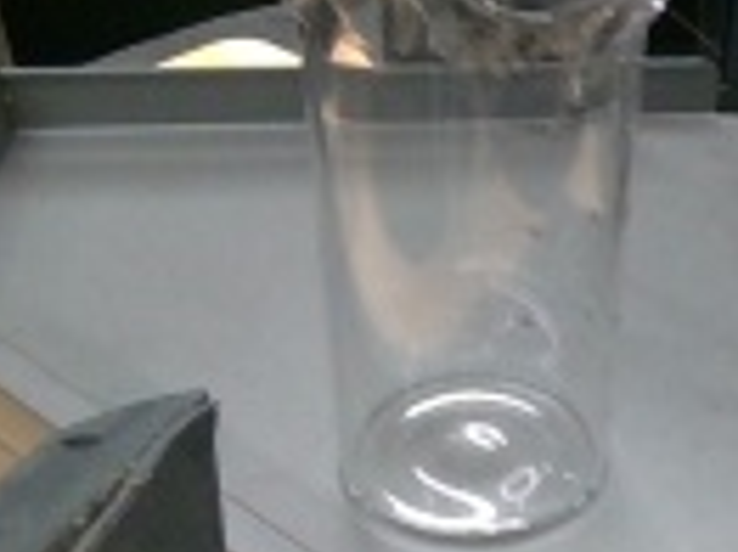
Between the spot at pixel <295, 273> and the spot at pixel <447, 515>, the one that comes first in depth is the spot at pixel <447, 515>.
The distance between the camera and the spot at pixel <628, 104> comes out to 21.1cm.
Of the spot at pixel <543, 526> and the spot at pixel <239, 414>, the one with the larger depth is the spot at pixel <239, 414>.
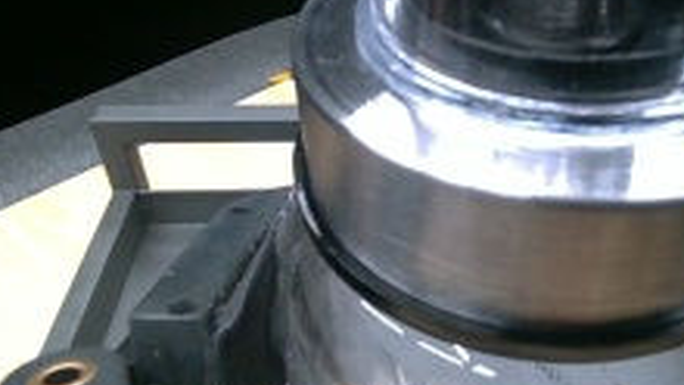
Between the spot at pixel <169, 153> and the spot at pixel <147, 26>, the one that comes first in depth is the spot at pixel <169, 153>.
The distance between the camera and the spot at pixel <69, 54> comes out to 161.4cm.
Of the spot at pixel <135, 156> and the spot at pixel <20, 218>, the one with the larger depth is the spot at pixel <20, 218>.
